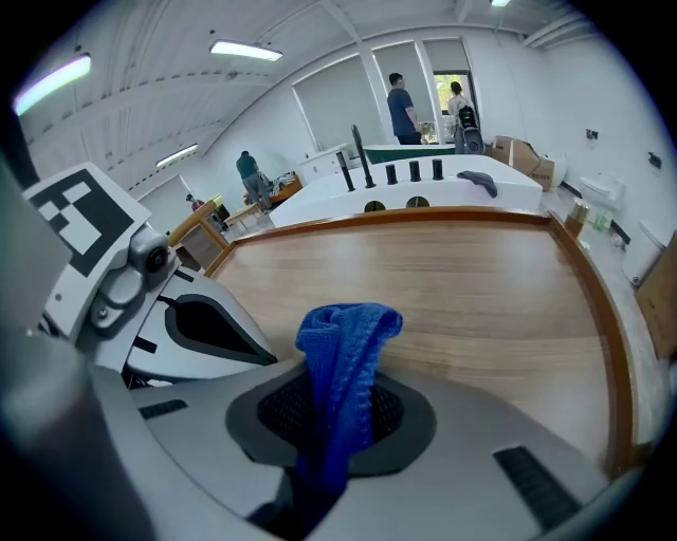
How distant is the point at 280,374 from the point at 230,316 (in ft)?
0.234

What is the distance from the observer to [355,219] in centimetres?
22.8

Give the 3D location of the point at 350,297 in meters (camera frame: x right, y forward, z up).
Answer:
(0.015, 0.155, -0.017)

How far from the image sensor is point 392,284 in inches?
5.73

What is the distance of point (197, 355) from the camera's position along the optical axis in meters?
0.077

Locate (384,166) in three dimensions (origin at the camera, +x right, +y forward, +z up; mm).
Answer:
(359, 993, 823)

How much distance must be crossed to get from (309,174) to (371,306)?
3855mm

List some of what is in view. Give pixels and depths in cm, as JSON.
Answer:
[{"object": "blue cloth", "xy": [344, 342], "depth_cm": 8.5}, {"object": "curved white counter", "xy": [423, 184], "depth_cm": 57.3}]

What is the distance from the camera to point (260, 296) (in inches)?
8.26

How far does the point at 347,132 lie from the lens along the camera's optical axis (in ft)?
8.815

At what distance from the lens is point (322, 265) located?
0.663 ft

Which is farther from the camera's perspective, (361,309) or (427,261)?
(427,261)

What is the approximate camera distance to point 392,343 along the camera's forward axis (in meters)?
0.111

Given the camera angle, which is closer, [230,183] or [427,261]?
[427,261]

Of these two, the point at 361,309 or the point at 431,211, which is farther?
the point at 431,211

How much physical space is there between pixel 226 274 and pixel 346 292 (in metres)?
0.283

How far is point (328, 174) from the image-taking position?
301.1cm

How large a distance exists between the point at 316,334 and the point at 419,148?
8.028 ft
